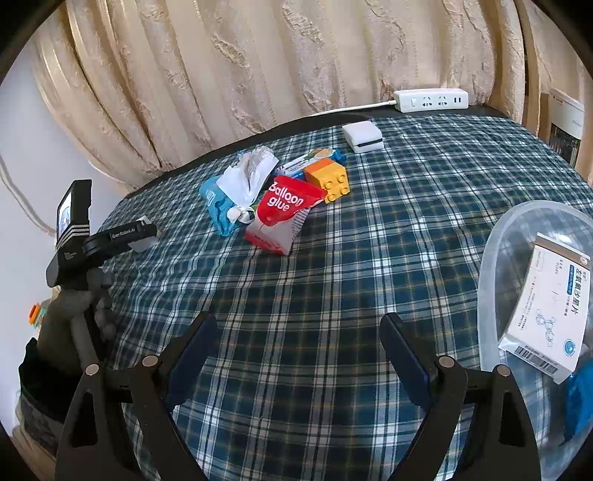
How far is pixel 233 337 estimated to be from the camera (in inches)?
6.52

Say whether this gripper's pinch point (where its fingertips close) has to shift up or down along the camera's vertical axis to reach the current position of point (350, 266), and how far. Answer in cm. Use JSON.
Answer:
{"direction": "up", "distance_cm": 2.4}

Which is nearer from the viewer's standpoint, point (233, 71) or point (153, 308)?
point (153, 308)

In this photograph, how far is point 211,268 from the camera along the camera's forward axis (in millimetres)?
224

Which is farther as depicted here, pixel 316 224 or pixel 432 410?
pixel 316 224

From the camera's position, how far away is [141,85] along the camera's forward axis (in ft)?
1.119

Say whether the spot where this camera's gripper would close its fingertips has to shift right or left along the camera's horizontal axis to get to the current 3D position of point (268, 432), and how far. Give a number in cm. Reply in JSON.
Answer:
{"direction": "left", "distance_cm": 1.9}

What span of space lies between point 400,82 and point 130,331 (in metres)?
0.636

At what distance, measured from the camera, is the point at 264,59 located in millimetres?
337

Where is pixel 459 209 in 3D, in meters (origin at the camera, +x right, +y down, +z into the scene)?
(0.153, -0.040, 0.174)

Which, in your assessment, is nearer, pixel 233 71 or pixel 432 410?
pixel 432 410

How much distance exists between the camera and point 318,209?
236 millimetres

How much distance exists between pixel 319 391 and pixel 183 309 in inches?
5.91

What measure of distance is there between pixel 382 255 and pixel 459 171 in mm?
162

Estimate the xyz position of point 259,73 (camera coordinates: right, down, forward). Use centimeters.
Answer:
(-7.8, -37.0, 36.5)

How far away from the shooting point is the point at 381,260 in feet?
0.558

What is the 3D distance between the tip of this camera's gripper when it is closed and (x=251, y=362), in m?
0.058

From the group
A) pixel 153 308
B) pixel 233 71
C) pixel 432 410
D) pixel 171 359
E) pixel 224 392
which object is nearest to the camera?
pixel 432 410

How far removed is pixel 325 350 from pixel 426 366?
3.28 inches

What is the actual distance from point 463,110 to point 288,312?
54.3 centimetres

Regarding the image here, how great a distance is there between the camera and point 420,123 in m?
0.313

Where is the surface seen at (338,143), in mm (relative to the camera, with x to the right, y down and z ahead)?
(67, -172, 333)

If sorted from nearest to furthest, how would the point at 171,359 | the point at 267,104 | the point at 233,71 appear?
the point at 171,359 < the point at 233,71 < the point at 267,104

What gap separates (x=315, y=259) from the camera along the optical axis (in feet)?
0.630

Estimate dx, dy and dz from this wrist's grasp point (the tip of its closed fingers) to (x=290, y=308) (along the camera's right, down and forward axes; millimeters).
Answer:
(-6, 7, 40)

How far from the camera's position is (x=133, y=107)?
38.5 centimetres

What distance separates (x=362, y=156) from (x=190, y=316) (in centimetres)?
28.5
